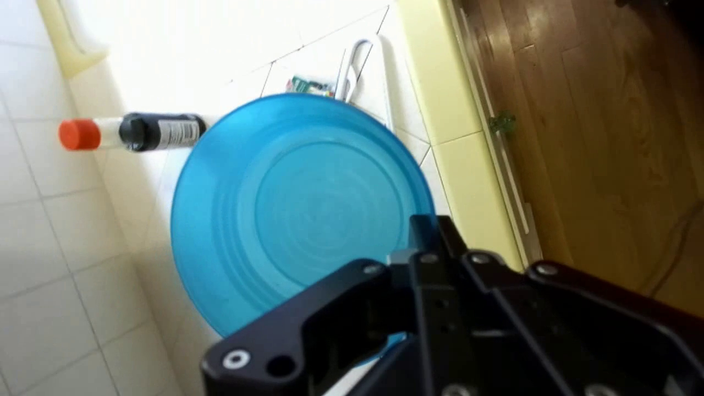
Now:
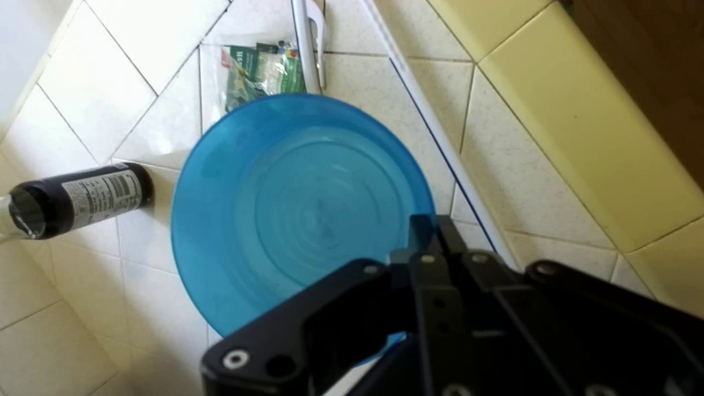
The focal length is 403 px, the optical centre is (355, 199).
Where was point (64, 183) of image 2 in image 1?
[159, 121]
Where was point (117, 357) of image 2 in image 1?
[131, 240]
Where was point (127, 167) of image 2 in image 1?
[195, 119]
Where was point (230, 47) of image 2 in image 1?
[293, 76]
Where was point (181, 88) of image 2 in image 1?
[251, 82]
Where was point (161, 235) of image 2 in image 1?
hidden
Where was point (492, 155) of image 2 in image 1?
hidden
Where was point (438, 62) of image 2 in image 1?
[411, 136]
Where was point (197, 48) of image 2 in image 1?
[271, 63]
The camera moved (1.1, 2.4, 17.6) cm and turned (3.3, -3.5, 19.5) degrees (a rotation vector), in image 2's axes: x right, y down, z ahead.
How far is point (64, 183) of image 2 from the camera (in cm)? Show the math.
Match in image 1: (159, 121)
Lens distortion: small
Without the rotation = (159, 121) rotated by (-3.3, 3.5, -19.5) degrees = (179, 210)
Disparity in x = 179 - 64 = 115 px
Pixels from centre = 179 - 355 = -176 px
Depth = (focal length * move right - pixels from centre * move ahead) / disparity = (403 * 1.1 - (-176) * 17.6) / 115 = (443.3 - (-3097.6)) / 115 = 3540.9 / 115 = 30.8 cm
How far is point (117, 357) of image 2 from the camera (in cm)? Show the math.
Match in image 1: (131, 240)
Lens distortion: small
Without the rotation = (131, 240) rotated by (-3.3, 3.5, -19.5) degrees = (189, 329)
Disparity in x = 189 - 117 = 72 px
Pixels from centre = 189 - 355 = -166 px
Depth = (focal length * move right - pixels from centre * move ahead) / disparity = (403 * 1.1 - (-166) * 17.6) / 72 = (443.3 - (-2921.6)) / 72 = 3364.9 / 72 = 46.7 cm
